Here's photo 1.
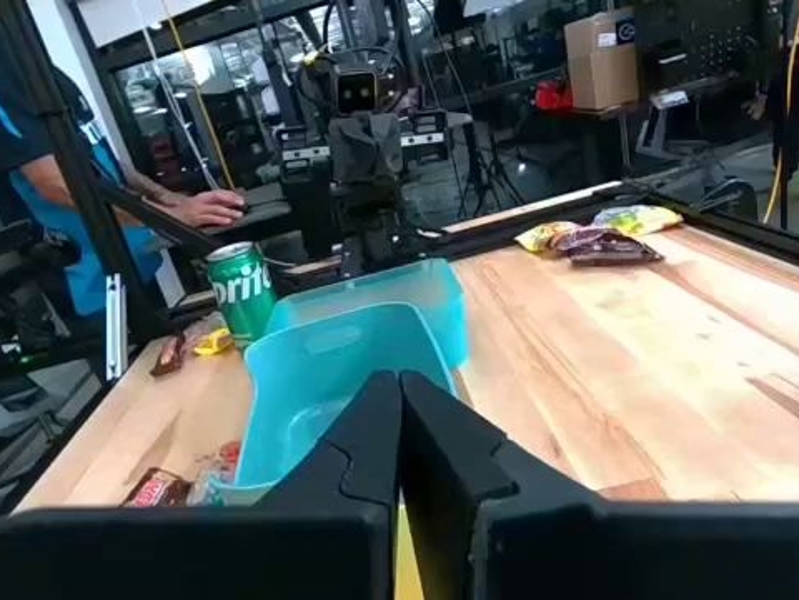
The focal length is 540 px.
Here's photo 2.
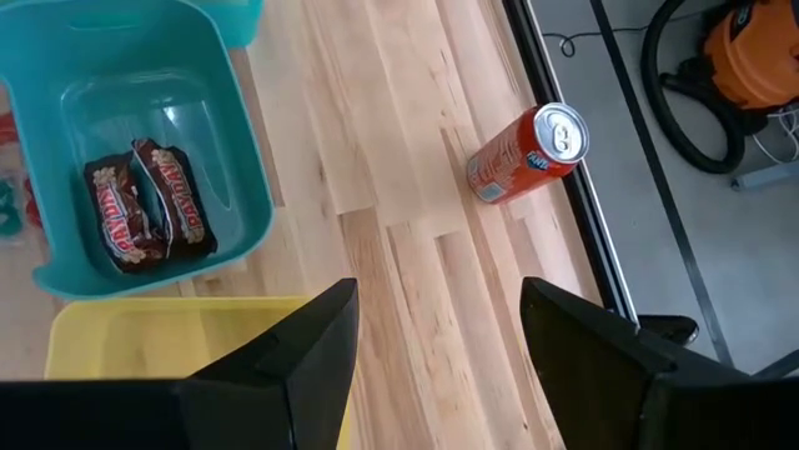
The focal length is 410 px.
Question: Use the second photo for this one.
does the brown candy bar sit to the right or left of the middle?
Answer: left

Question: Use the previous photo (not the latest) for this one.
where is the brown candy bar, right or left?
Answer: left

